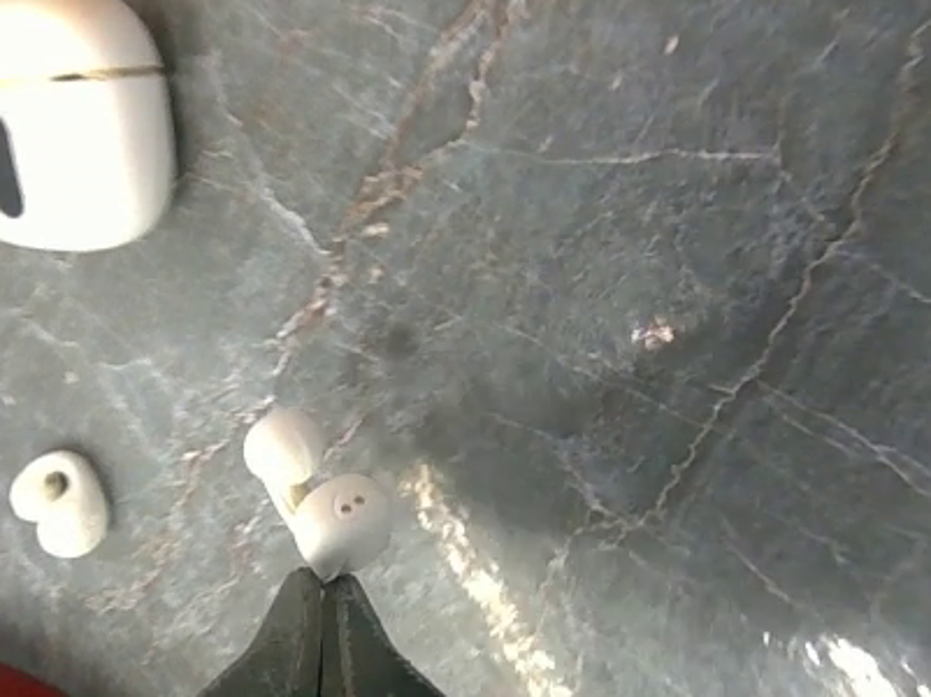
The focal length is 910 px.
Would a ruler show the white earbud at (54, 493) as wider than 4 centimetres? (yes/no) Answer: no
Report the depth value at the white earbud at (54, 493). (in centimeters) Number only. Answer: 22.2
